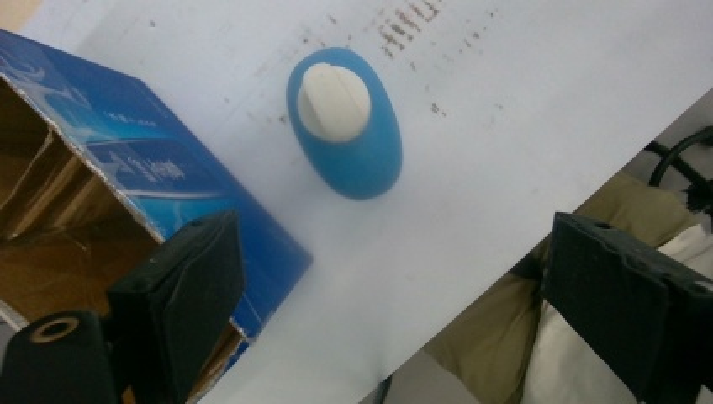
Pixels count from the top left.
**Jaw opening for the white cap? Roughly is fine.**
31 mm

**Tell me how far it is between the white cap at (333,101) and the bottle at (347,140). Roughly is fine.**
20 mm

